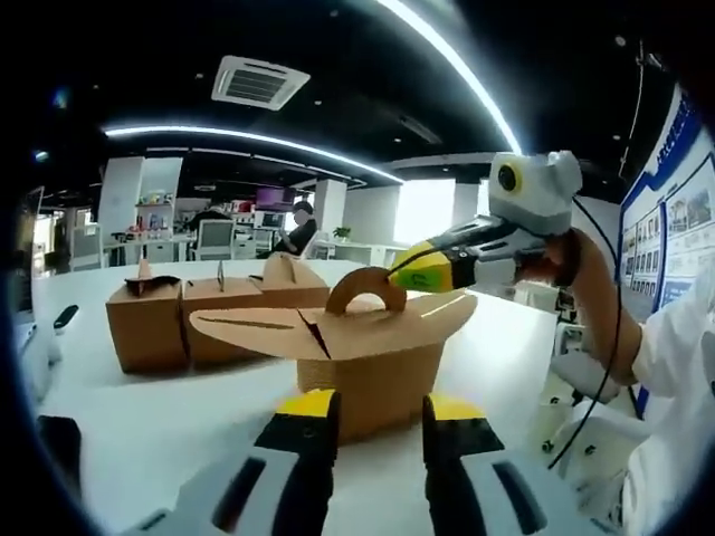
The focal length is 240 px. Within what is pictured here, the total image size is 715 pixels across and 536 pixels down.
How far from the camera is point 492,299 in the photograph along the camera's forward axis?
30.37 inches

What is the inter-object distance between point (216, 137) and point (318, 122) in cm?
212.0

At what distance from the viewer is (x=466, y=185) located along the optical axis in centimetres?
424.4

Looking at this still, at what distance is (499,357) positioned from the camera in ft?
1.073

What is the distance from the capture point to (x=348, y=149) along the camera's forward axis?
13.077 ft

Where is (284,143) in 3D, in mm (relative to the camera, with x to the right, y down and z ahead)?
(-1603, -2571, 3412)

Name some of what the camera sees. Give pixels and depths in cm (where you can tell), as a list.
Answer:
- white desk [144,430]
- arched carry handle [381,281]: 18.0 cm

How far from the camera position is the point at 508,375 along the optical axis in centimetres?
27.2

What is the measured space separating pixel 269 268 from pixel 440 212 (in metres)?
4.791

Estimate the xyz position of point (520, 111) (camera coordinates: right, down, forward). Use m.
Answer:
(1.702, -2.060, 1.762)

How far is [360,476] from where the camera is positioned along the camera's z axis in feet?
0.407

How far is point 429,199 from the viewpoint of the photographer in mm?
4670

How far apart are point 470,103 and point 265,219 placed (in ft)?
10.798

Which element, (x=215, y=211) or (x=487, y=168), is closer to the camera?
(x=215, y=211)

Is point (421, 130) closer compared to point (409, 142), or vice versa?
point (421, 130)

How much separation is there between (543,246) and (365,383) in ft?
0.596

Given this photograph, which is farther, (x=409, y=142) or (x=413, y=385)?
(x=409, y=142)

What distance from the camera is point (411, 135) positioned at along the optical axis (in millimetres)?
3246
